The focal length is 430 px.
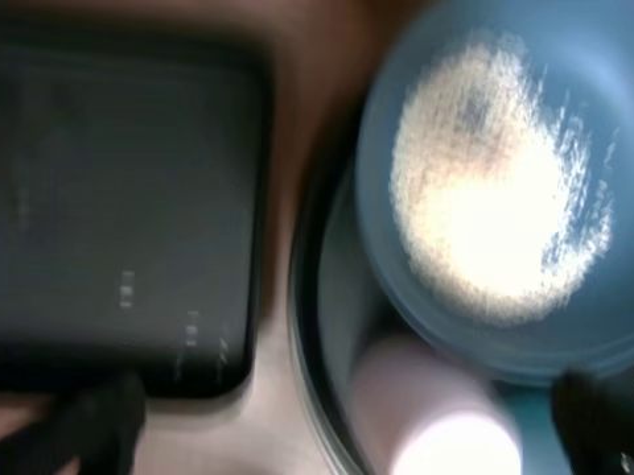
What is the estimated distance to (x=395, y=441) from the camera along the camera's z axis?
17.3 centimetres

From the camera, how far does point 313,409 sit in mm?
244

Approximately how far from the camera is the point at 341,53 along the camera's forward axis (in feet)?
0.800

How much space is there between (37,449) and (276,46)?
22.5 cm

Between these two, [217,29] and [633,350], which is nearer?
[633,350]

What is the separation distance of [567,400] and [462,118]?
0.185 m

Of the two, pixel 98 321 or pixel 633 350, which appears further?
pixel 98 321

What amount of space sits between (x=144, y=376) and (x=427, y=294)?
0.164 metres

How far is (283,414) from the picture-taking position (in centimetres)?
25.5

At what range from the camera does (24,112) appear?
0.239m

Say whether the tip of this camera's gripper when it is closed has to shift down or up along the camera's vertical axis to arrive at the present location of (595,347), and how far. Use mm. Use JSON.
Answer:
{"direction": "down", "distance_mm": 23}

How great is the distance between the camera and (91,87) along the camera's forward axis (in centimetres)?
23.9

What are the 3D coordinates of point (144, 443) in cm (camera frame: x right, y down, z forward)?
(-9.9, 11.9, 25.4)

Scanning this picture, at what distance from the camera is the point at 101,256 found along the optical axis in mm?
244

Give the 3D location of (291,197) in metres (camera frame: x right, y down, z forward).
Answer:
(-0.014, -0.023, 0.247)

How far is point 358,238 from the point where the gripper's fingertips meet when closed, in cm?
15.7

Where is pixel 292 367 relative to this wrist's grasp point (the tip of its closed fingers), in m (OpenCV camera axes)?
(-0.020, 0.042, 0.157)

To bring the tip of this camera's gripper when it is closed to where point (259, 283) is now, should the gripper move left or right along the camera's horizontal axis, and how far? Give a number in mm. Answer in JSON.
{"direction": "left", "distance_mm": 39}

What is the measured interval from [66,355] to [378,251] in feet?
0.603

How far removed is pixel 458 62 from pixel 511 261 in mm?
118

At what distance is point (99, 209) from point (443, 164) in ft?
0.627

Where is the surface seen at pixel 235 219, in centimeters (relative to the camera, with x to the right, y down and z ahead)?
(-4.5, -1.0, 24.4)

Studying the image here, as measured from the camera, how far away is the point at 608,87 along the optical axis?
9.12 inches

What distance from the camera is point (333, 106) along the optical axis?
245 millimetres
